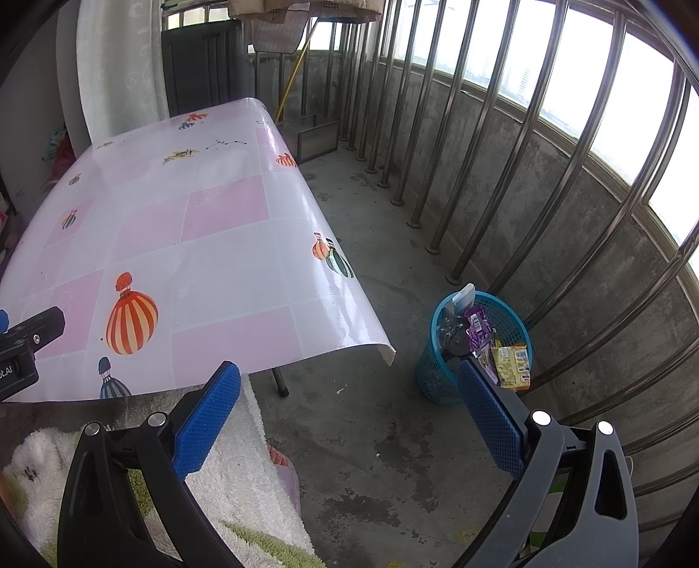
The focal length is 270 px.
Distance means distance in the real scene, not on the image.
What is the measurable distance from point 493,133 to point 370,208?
1.986ft

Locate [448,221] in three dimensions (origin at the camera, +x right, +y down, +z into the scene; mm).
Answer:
(350, -229, 868)

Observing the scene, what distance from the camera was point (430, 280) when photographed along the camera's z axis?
2.900ft

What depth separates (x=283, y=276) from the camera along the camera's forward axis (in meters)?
0.21

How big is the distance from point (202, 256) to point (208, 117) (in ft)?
1.67

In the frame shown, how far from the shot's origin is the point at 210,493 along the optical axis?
13.9 centimetres

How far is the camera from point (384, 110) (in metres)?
1.05

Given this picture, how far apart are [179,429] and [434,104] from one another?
107.1 centimetres

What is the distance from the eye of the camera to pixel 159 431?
56 mm

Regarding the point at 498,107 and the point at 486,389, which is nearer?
the point at 486,389

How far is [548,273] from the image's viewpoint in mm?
603

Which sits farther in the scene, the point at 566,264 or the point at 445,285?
the point at 445,285

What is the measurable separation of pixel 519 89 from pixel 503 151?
205mm

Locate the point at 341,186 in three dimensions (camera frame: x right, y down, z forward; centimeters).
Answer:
(-2.9, -46.5, 118.6)

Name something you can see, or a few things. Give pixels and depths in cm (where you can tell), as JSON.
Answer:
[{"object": "blue mesh wastebasket", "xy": [437, 376]}, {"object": "yellow snack packet", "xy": [511, 361], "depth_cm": 44.7}]

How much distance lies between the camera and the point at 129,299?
0.18m

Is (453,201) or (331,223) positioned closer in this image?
(453,201)

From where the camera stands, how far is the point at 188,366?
153 millimetres
